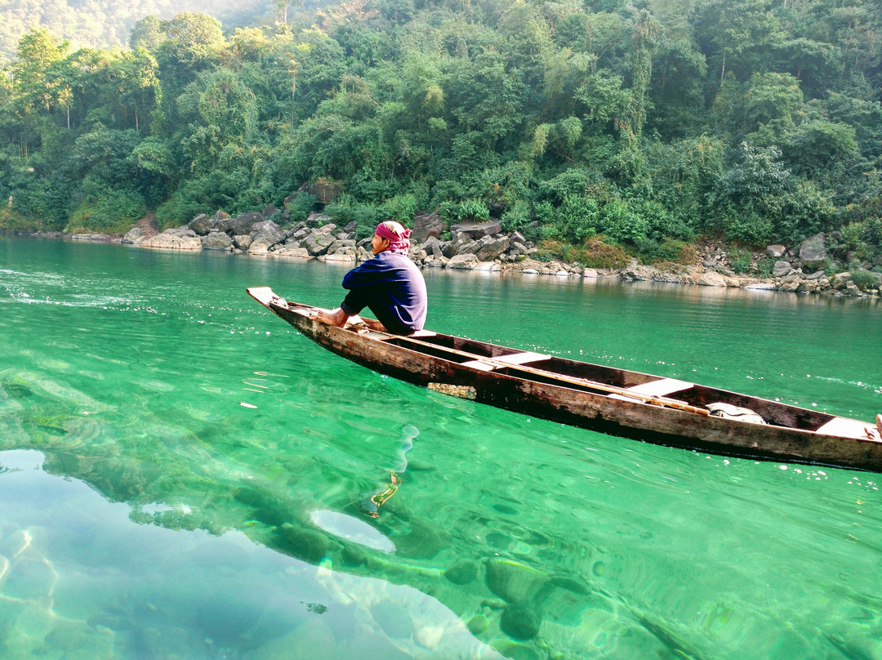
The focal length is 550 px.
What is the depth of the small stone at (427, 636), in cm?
213.5
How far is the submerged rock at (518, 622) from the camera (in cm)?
222.5
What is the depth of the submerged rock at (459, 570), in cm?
250.2
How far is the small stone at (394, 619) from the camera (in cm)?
220.5
